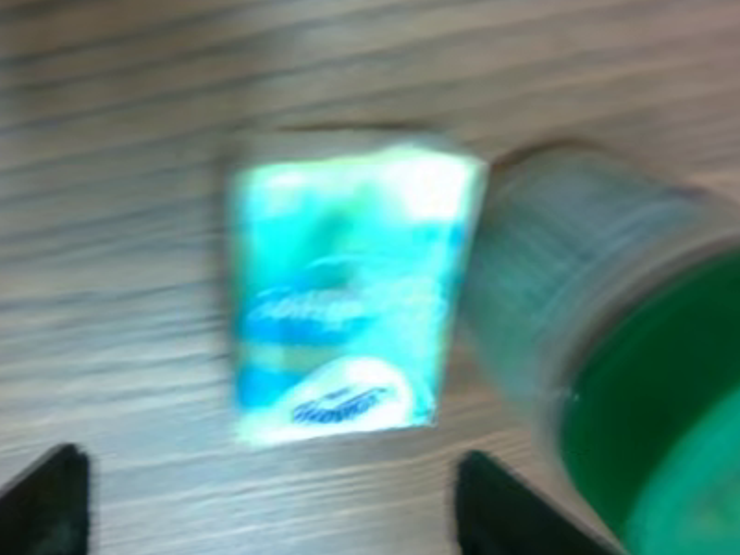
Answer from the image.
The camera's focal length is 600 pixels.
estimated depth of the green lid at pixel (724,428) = 92 mm.
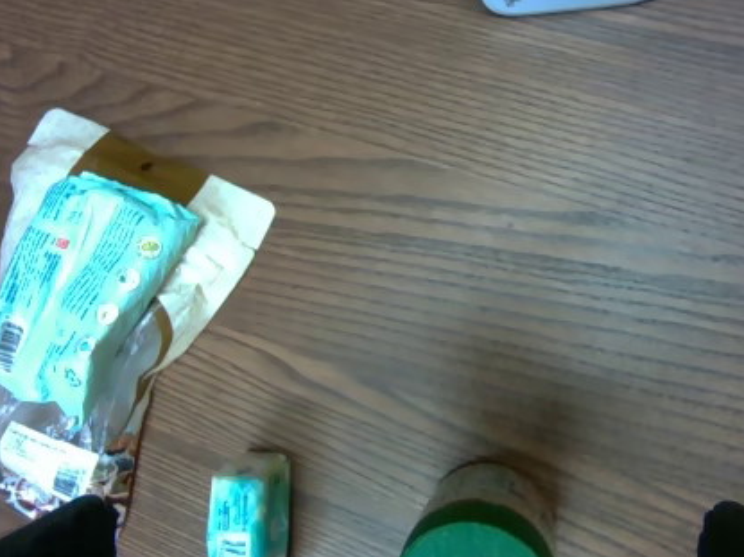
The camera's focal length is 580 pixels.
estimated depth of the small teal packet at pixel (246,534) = 279 mm.
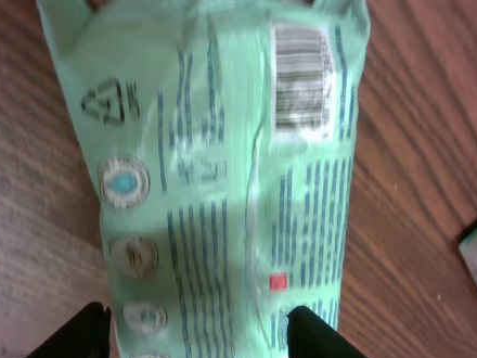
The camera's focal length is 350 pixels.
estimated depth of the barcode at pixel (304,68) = 82 mm.
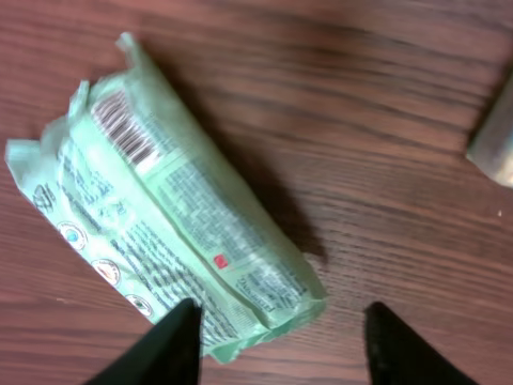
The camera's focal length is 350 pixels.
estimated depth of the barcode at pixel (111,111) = 115 mm.
